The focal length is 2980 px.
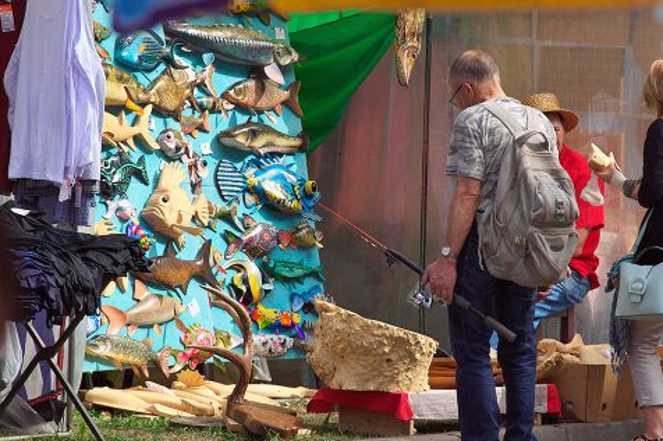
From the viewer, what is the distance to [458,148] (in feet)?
43.2

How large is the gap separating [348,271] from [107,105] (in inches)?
156

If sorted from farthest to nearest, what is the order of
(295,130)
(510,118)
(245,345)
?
(295,130) > (245,345) > (510,118)

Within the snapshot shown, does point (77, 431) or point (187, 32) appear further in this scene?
point (187, 32)

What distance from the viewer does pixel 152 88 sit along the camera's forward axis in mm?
17910

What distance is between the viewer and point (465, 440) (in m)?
13.3

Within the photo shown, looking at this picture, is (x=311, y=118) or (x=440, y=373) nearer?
(x=440, y=373)

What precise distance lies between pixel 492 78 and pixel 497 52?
7710 mm

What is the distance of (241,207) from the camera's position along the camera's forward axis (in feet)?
62.2

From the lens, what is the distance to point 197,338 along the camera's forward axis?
18.2 m

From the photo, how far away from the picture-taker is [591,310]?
2149 centimetres

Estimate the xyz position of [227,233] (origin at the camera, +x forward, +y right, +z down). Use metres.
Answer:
(18.80, -0.66, 0.08)

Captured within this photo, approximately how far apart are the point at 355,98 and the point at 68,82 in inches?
265

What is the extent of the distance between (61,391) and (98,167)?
43.9 inches

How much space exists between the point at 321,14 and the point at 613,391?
4.80 m

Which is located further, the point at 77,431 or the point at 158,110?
the point at 158,110

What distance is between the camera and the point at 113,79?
57.2 feet

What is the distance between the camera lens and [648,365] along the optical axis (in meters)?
15.0

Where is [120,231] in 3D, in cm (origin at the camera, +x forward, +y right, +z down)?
(1755, -124, 7)

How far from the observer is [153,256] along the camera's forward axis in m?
18.0

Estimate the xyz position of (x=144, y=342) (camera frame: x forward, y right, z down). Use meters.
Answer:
(17.63, -1.11, 0.73)

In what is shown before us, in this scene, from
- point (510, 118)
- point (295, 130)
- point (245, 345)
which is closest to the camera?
point (510, 118)

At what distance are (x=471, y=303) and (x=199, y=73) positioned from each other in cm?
589
